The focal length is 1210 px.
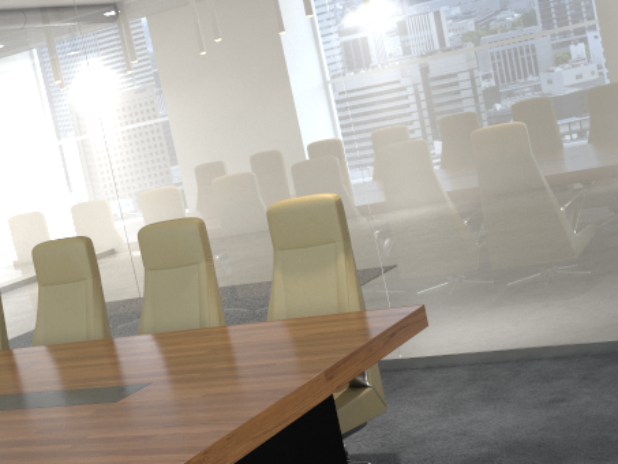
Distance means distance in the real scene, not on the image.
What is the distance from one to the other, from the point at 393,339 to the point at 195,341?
105 cm

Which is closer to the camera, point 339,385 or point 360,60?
point 339,385

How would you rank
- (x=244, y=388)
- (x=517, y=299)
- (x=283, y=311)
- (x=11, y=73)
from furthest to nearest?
(x=11, y=73) → (x=517, y=299) → (x=283, y=311) → (x=244, y=388)

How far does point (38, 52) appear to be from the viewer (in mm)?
9038

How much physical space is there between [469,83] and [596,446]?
2.61 meters

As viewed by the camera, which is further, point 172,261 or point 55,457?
point 172,261

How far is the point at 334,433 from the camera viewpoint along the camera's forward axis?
4990 millimetres

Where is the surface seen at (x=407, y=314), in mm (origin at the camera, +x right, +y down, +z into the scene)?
(423, 359, 5323)

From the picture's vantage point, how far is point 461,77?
7.63 meters

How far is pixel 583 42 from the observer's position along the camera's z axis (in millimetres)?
7267

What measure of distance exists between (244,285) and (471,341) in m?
1.68

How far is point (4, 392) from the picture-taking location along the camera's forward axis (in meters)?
5.40

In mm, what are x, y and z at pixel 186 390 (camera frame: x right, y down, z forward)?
(-478, 618, 4685)

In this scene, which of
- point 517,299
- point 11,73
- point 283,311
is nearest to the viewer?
point 283,311

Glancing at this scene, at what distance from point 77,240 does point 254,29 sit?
211 cm

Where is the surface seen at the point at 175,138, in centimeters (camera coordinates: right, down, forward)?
(-96, -67, 864)

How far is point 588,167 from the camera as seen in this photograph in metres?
7.39

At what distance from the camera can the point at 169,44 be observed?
8.51 m

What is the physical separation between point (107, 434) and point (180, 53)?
4696 millimetres

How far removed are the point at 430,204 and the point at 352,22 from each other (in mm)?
1275

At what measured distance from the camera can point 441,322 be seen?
26.3 ft

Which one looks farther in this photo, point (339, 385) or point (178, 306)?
point (178, 306)

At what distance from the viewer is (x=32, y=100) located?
9155mm
